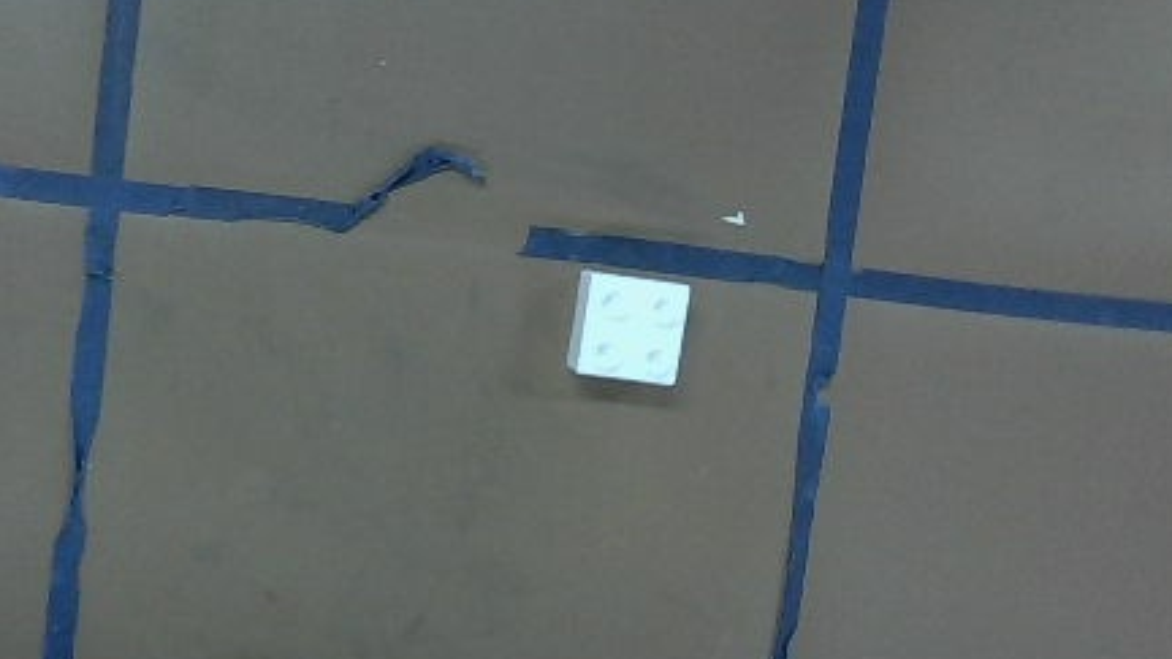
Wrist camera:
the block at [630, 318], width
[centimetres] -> 3.5 cm
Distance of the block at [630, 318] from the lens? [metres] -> 0.394 m
